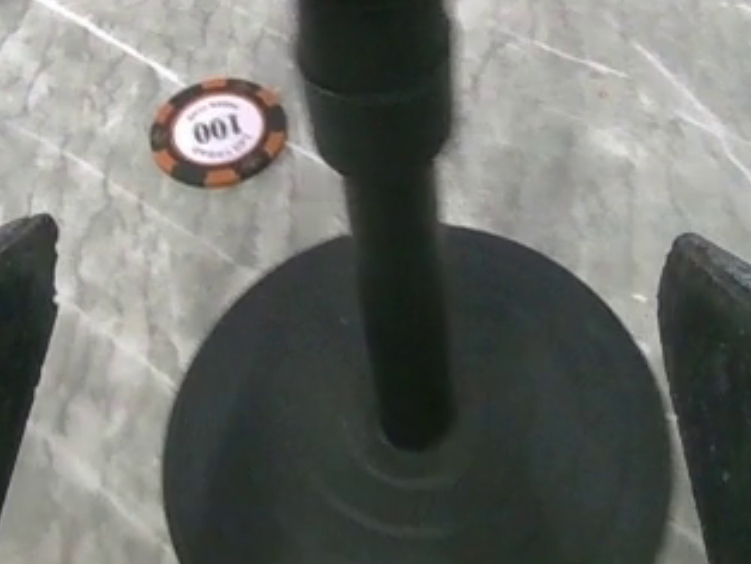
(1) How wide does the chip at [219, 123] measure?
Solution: 4.0 centimetres
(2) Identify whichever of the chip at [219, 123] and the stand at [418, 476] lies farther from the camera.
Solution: the chip
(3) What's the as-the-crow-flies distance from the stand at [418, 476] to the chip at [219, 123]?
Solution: 12.7 centimetres
